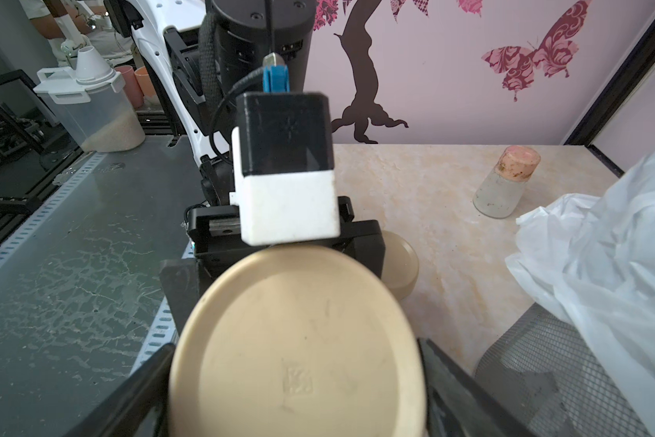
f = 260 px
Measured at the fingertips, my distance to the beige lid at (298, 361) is 0.5 inches.
